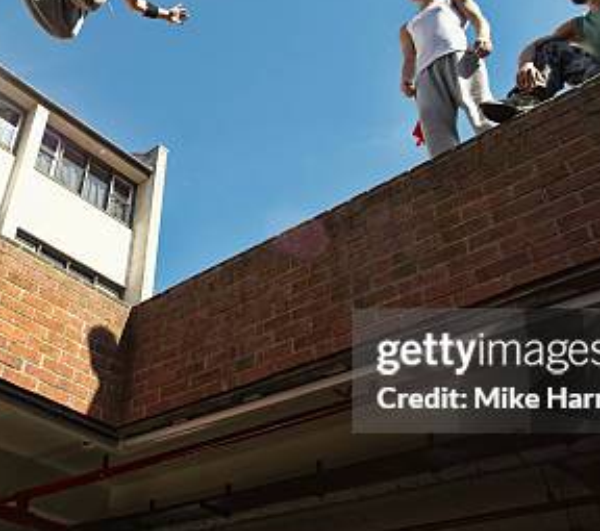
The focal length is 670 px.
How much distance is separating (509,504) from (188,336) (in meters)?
2.96

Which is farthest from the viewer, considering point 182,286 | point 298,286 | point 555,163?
point 182,286

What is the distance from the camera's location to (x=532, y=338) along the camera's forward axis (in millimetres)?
3715

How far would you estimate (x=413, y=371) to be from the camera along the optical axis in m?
3.70

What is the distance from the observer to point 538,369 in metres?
3.90

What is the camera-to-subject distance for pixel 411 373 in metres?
3.71

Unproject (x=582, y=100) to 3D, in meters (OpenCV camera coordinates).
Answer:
(1.49, -0.89, 3.63)

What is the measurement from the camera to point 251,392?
4.19 meters

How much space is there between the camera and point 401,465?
14.6 feet

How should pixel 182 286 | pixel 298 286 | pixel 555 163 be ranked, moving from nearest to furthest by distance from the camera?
1. pixel 555 163
2. pixel 298 286
3. pixel 182 286

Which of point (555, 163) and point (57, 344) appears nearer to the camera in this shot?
point (555, 163)

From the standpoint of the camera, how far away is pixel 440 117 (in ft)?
17.1

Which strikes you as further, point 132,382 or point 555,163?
point 132,382

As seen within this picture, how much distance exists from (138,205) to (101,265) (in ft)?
7.01

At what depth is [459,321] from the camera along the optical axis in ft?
11.6

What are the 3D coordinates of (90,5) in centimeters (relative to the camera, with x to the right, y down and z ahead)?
(-145, -180, 432)

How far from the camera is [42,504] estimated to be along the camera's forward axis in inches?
255

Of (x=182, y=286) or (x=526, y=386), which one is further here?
(x=182, y=286)

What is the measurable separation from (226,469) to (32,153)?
1089 centimetres

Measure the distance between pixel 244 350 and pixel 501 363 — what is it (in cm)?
153

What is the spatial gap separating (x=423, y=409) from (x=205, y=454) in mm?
2054

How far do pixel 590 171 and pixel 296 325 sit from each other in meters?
1.83

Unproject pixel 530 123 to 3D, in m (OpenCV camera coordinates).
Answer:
(1.27, -0.80, 3.78)
